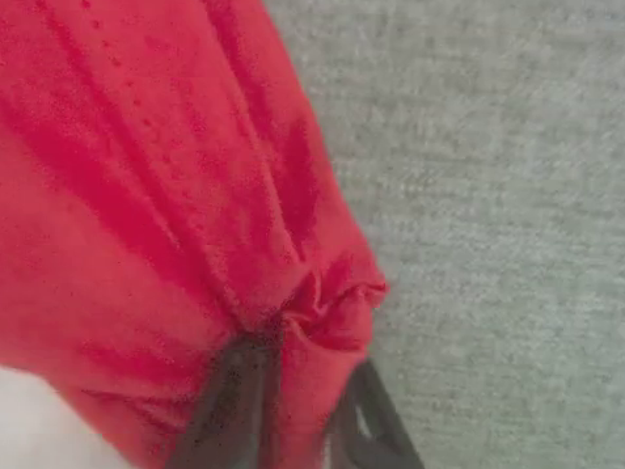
I'd like to know the distance between the spot at pixel (41, 249) and the spot at pixel (181, 77). I need it in mm. No need to be exact. Don't use digits. Thirty-two millimetres
I'd like to know the distance between the spot at pixel (514, 284) and the spot at pixel (63, 351). I need it in mm. No need to be exact. Don't use digits. Sixty-eight millimetres
I'd like to know the distance between the spot at pixel (287, 97) and the spot at pixel (494, 436). I need it in mm. No need to be exact. Don't use digits. Sixty-one millimetres
i need the depth for the spot at pixel (41, 249)
I need it in mm. No need to be exact. Don't use digits. Eighty-nine millimetres
How far does the camera sit from the spot at pixel (287, 97)? I need it in mm. No need to be exact. Don't use digits. Eighty-six millimetres
How far away from the viewer does the spot at pixel (494, 436) sit? I need it in mm. No need to be exact. Don't use digits. One hundred millimetres
distance camera the spot at pixel (514, 284)
I need it in mm. No need to be exact. Don't use digits. Ninety-four millimetres
